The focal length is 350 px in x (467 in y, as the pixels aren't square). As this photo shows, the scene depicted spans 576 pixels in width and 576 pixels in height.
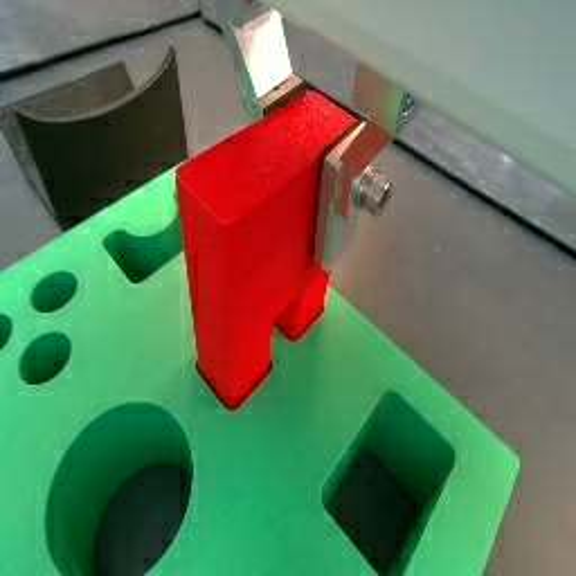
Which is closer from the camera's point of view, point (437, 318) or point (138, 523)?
point (138, 523)

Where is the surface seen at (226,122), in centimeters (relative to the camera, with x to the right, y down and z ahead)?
(-5.8, -13.2, 36.7)

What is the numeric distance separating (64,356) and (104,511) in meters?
0.059

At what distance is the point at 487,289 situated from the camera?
0.857ft

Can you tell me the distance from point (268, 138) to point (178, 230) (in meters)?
0.108

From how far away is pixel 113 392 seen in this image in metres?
0.151

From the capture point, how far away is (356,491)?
181 mm

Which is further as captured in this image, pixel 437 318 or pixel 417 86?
pixel 437 318

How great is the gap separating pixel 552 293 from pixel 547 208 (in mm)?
63

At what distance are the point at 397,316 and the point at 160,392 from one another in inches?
6.39

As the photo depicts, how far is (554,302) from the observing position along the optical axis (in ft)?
0.843

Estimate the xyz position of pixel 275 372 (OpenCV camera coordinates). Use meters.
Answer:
(-0.003, 0.028, 0.161)

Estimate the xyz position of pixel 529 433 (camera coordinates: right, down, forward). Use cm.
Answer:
(14.5, 6.2, 20.3)

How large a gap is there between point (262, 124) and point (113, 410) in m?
0.107

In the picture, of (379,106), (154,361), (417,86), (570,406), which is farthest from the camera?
(570,406)

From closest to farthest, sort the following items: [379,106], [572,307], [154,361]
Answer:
[379,106] < [154,361] < [572,307]

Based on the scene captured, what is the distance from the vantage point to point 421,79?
0.069m

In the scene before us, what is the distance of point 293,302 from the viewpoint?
159 millimetres

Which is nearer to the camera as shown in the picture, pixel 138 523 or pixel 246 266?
pixel 246 266

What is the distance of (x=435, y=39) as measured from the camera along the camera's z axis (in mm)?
65

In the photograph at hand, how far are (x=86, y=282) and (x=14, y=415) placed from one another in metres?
0.057

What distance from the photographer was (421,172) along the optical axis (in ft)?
1.103

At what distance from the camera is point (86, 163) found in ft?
0.870
